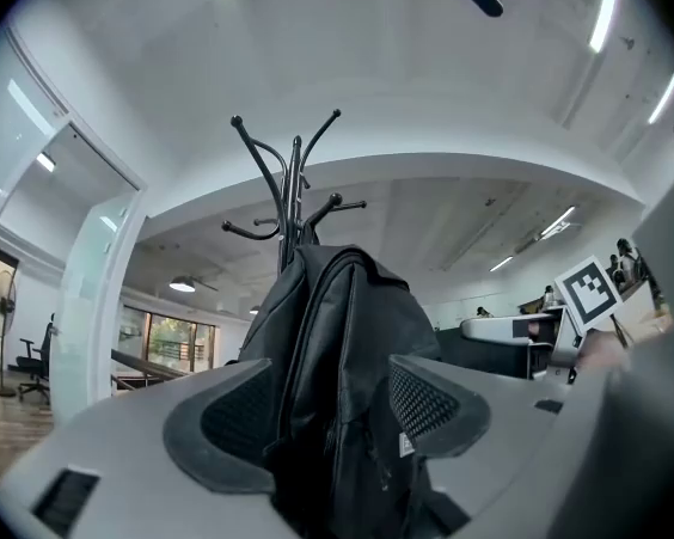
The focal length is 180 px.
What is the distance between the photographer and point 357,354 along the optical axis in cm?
12.2

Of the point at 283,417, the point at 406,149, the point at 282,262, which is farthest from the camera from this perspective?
the point at 406,149

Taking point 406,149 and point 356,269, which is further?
point 406,149

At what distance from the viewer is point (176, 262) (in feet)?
11.165

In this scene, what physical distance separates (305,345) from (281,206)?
305mm

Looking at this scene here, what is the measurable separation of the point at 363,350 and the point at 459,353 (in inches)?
21.59

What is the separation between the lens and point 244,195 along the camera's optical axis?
1.143m

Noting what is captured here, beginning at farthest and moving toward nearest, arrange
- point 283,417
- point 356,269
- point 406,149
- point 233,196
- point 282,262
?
point 233,196 → point 406,149 → point 282,262 → point 356,269 → point 283,417

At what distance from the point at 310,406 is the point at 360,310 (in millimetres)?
80

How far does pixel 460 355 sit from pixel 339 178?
113.8 cm

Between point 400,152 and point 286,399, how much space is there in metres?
1.258

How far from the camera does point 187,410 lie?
3.5 centimetres

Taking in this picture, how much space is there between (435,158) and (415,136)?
229mm

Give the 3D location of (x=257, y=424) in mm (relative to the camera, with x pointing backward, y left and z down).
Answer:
(-63, 37, 72)

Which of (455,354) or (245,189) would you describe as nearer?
(455,354)

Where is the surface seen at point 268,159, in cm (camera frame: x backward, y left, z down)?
(-112.9, 48.8, -79.1)

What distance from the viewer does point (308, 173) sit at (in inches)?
41.77

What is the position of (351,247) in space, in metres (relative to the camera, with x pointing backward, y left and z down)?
(-0.161, -0.013, -0.019)

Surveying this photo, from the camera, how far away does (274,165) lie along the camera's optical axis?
3.523ft

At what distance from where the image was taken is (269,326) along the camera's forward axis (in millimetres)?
145

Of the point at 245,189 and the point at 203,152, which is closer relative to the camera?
the point at 245,189

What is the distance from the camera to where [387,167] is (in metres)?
1.049

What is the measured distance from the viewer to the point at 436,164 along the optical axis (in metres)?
1.010
